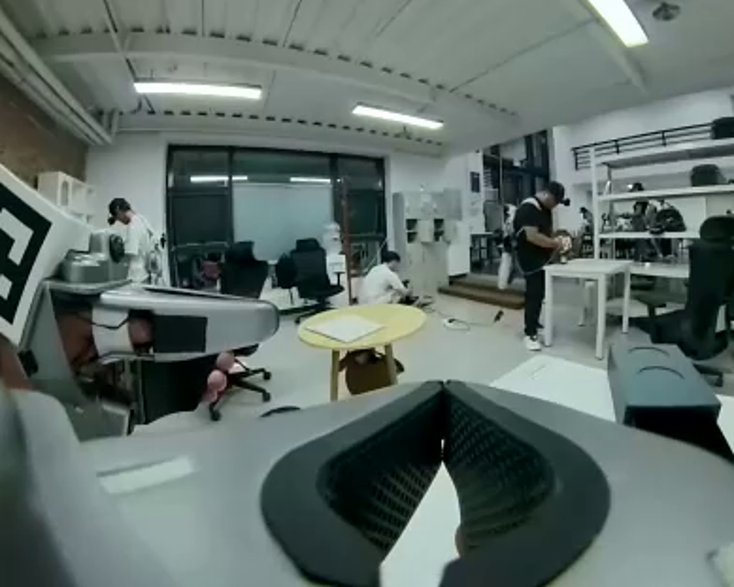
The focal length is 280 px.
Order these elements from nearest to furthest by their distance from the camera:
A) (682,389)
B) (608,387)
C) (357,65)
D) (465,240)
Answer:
(682,389) < (608,387) < (357,65) < (465,240)

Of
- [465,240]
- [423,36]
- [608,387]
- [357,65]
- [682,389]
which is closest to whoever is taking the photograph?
[682,389]

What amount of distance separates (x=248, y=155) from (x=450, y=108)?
325.4cm

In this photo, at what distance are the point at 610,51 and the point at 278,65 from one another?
3.033 metres

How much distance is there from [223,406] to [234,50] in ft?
9.405

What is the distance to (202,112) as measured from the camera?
3485 mm

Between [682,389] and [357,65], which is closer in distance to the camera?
[682,389]

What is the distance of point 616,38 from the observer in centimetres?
121.1

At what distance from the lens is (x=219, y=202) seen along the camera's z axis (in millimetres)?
4291

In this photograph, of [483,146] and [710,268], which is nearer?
[710,268]

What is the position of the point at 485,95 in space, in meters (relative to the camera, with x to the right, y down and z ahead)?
(1.416, -2.551, 2.889)

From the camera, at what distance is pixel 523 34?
1614mm

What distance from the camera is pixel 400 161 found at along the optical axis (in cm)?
495.2

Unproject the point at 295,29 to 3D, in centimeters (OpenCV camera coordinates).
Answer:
(-76.5, -217.1, 187.8)

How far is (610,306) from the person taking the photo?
242.6 centimetres

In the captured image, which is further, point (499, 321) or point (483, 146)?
point (483, 146)

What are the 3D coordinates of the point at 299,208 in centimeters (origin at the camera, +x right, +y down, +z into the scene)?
(-117.6, -138.9, 476.5)

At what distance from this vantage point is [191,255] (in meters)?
4.253

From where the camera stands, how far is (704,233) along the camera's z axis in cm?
80.3

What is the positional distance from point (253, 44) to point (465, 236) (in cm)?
449.3

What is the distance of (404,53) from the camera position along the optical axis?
2.189 meters

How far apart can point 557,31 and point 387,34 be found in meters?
1.538

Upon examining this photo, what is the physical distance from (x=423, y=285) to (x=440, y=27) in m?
3.886
